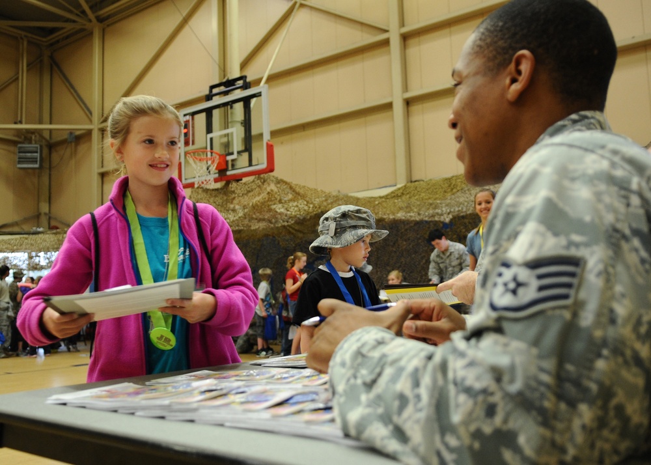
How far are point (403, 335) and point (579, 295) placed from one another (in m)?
0.75

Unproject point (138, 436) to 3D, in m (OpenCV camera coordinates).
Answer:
(-0.27, 0.30, 0.79)

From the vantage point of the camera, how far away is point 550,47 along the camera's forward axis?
0.82 meters

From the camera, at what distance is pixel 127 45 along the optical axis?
13.7 metres

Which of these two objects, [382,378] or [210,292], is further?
[210,292]

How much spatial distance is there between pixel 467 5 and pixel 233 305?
8.82 meters

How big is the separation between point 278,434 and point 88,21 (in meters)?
15.8

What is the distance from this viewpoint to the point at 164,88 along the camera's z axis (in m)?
12.8

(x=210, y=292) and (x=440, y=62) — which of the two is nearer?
(x=210, y=292)

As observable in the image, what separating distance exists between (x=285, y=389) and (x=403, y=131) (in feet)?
28.2

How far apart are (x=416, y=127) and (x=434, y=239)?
3514 mm

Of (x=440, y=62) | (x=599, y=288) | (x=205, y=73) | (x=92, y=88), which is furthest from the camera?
(x=92, y=88)

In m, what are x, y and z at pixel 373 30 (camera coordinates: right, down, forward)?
(0.89, -3.71, 9.91)

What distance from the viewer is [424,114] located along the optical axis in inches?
366

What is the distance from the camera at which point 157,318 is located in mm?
1534

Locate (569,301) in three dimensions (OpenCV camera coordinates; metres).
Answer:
(0.27, 0.08, 0.59)

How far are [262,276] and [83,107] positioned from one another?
8461mm

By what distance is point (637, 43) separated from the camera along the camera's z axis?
24.8 feet

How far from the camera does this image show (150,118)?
171cm

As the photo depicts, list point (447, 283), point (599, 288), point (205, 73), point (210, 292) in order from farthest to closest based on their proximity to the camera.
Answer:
point (205, 73), point (447, 283), point (210, 292), point (599, 288)

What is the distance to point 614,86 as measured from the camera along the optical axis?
25.3ft

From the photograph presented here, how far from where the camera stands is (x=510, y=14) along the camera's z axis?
88 centimetres
